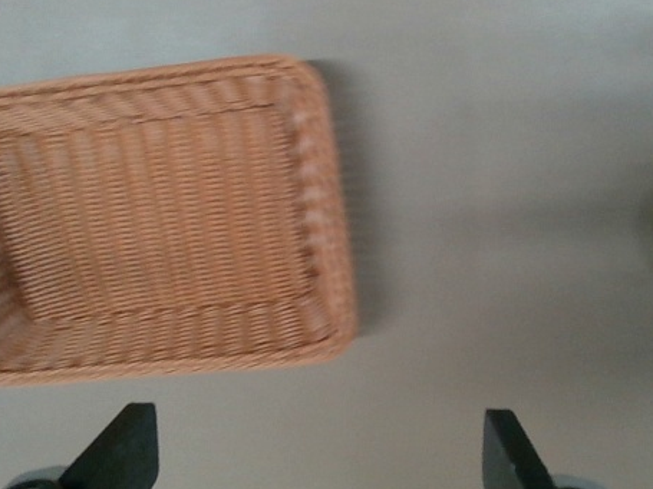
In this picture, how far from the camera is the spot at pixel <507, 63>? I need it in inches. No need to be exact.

approximately 17 inches

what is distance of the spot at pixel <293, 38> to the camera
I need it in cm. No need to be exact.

approximately 45 centimetres

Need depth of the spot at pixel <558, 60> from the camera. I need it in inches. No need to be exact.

approximately 17 inches

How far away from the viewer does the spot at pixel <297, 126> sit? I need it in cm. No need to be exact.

approximately 45 centimetres

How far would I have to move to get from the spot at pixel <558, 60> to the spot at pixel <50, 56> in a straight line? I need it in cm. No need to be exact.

approximately 42 centimetres

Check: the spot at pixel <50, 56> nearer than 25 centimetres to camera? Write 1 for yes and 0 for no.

0

